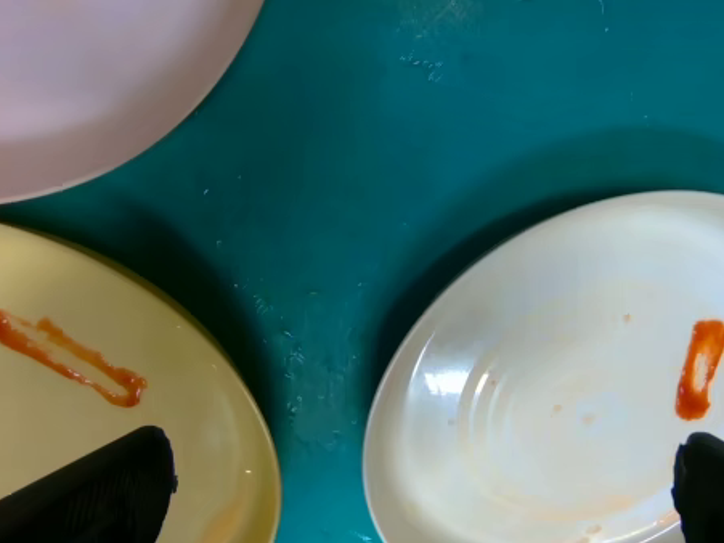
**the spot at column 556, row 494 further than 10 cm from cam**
Yes

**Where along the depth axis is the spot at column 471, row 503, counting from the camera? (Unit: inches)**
8.2 in

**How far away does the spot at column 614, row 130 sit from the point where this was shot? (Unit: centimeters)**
16.0 cm

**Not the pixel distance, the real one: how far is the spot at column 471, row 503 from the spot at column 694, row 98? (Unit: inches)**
6.7 in

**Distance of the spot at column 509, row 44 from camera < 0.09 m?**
No

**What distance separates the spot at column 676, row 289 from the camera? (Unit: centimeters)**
17.5 cm

